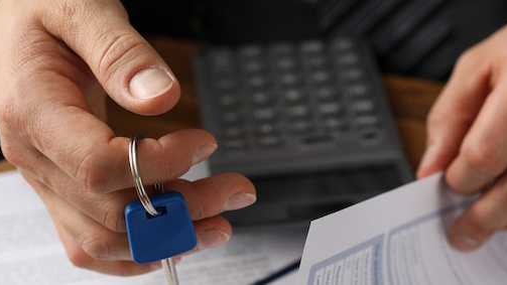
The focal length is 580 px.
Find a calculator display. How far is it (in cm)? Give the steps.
Location: (313, 194)
Opposite edges: (223, 215), (400, 176)
Size in the image = √((400 - 223)² + (215 - 176)²) = 181 px
True size ≈ 11.7 cm
Distance from the camera = focal length × true size / size in the image = 580 × 11.7 / 181 = 37.5 cm
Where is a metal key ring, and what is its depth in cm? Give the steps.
Location: (139, 177)
Opposite edges: (130, 137), (151, 215)
Size in the image = √((151 - 130)² + (215 - 137)²) = 81 px
True size ≈ 2.9 cm
Distance from the camera = focal length × true size / size in the image = 580 × 2.9 / 81 = 20.8 cm
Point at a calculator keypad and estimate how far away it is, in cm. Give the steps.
Location: (293, 98)
Opposite edges: (203, 94), (384, 100)
Size in the image = √((384 - 203)² + (100 - 94)²) = 181 px
True size ≈ 13.9 cm
Distance from the camera = focal length × true size / size in the image = 580 × 13.9 / 181 = 44.5 cm
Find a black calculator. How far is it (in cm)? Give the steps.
Location: (299, 125)
Opposite edges: (195, 66), (408, 181)
Size in the image = √((408 - 195)² + (181 - 66)²) = 242 px
True size ≈ 17.7 cm
Distance from the camera = focal length × true size / size in the image = 580 × 17.7 / 242 = 42.4 cm
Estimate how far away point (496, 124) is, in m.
0.325
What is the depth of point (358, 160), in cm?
40.3
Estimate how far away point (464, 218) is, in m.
0.331
